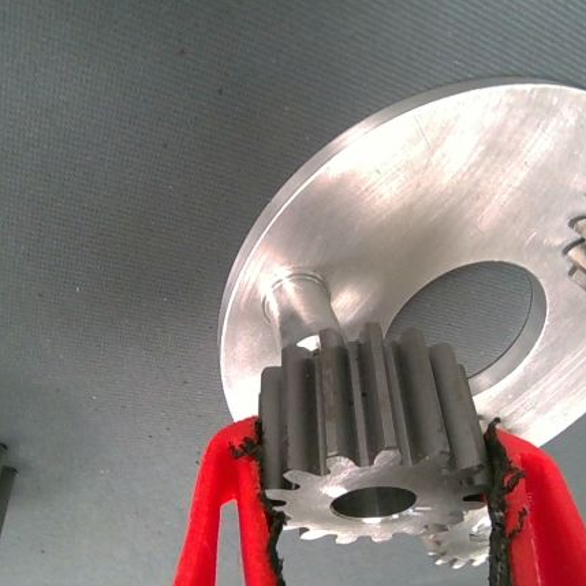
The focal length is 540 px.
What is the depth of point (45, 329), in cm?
12.7
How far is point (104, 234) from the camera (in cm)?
11.7
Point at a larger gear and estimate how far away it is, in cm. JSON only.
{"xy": [376, 454], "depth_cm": 8.0}
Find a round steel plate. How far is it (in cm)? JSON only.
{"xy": [466, 174], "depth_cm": 12.1}
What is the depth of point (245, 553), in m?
0.079
